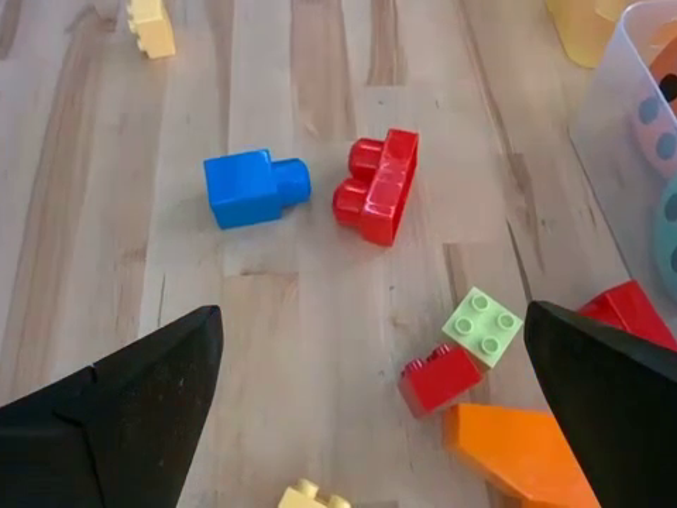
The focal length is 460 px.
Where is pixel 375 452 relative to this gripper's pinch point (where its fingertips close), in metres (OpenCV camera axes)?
(0.007, 0.082, 0.121)

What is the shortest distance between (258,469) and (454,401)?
10.5 centimetres

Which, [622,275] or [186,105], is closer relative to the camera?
[622,275]

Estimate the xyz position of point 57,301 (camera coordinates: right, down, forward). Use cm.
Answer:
(-15.9, 2.7, 26.0)

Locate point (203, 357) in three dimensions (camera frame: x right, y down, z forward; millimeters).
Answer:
(-27, 21, 93)

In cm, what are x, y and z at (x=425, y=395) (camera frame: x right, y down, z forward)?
(4.0, 6.5, 21.2)

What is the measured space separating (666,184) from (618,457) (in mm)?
204

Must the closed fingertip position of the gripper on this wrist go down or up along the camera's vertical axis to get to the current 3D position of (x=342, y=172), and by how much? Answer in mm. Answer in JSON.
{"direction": "up", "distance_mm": 71}

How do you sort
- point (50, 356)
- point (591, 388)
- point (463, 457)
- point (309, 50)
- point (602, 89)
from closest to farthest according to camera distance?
point (591, 388)
point (463, 457)
point (50, 356)
point (602, 89)
point (309, 50)

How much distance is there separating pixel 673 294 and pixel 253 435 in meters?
0.238

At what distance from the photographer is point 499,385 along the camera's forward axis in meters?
0.244

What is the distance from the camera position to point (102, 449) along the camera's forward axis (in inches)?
2.42

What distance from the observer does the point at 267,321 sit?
258 mm

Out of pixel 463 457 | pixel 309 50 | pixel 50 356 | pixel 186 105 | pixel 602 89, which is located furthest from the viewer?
pixel 309 50

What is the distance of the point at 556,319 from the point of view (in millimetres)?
94

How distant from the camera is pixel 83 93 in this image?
324 millimetres

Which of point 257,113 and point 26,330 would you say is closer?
point 26,330

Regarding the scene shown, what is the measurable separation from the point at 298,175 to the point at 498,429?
0.168m

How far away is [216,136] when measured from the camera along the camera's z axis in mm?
310

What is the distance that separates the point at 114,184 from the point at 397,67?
0.214 meters

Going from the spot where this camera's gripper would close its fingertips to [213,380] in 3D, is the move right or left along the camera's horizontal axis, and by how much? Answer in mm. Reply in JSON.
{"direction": "left", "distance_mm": 39}

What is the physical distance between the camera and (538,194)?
295mm

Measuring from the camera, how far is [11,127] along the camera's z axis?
31.1cm

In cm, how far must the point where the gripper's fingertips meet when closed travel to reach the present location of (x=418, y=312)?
15.6

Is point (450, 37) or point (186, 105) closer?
point (186, 105)

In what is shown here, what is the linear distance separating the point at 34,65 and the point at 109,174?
0.121 metres

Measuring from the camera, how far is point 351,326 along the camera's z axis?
25.7 cm
